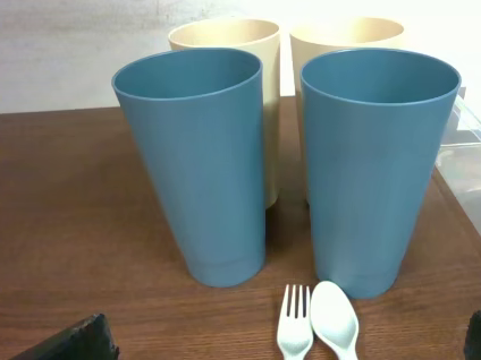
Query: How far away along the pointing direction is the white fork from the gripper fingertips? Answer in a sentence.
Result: In the gripper's forward direction, the gap from the tips to the white fork measures 130 millimeters.
